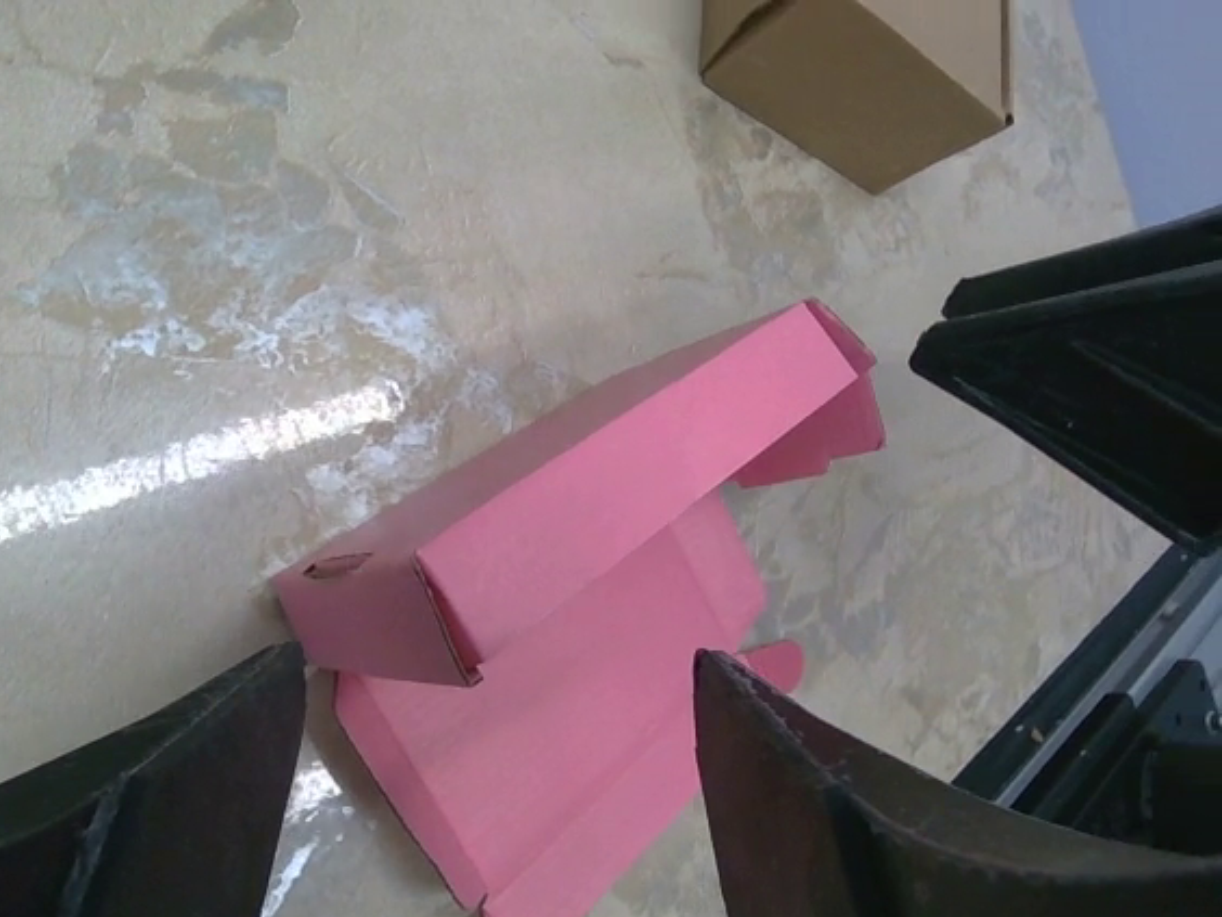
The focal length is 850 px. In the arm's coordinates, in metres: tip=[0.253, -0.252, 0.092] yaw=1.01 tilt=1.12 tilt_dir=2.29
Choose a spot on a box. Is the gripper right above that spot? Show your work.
Box: at (882, 87)
Spot straight below the gripper: (495, 666)
Offset right in the picture ~ 0.181 m
Offset up in the picture ~ 0.220 m
Picture right, in the arm's axes = (cos(yaw), sin(yaw)) = (cos(1.01), sin(1.01)) = (0.532, 0.847)
Picture up, in the arm's axes = (-sin(yaw), cos(yaw)) = (-0.847, 0.532)
Move = offset right * picture right + offset up * picture up = 0.181 * (0.532, 0.847) + 0.220 * (-0.847, 0.532) = (-0.090, 0.270) m
New position = tip + move = (0.253, -0.252) + (-0.090, 0.270) = (0.163, 0.018) m
Length of the move = sqrt((-0.090)**2 + 0.270**2) = 0.285 m
Lined up (within 0.02 m)? 0.285 >= 0.02, so no
